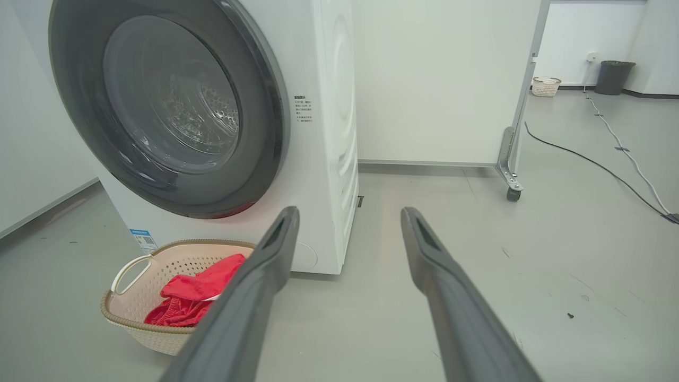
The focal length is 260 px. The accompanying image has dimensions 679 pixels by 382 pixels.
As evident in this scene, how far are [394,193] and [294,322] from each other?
2.058ft

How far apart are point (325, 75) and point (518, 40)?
0.780 m

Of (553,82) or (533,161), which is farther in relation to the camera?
(553,82)

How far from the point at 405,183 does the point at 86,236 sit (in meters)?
1.269

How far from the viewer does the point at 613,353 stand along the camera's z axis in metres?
0.417

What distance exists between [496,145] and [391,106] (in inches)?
16.85

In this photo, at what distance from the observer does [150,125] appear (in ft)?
1.823

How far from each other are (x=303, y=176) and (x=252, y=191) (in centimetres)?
10.2

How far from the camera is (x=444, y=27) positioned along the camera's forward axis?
0.819 meters

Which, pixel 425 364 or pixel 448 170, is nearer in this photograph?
pixel 425 364

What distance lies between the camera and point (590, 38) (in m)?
2.001

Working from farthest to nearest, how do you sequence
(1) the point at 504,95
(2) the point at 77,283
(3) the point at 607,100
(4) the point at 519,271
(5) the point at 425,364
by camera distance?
(3) the point at 607,100 > (1) the point at 504,95 > (2) the point at 77,283 > (4) the point at 519,271 > (5) the point at 425,364

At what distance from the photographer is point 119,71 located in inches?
18.87

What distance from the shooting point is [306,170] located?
499mm

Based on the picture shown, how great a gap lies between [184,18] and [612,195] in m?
1.264

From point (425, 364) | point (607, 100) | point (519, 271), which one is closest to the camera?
point (425, 364)

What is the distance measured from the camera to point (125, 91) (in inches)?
20.03

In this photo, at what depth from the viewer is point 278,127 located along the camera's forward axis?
42.7 centimetres

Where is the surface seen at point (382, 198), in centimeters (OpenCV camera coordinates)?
(17.3, -5.5, 98.8)

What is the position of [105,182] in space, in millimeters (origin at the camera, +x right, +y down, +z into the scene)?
(-571, -77, 619)

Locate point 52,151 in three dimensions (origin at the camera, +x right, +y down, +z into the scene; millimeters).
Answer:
(-1164, -254, 997)

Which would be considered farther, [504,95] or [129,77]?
[504,95]

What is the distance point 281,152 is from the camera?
0.449 meters
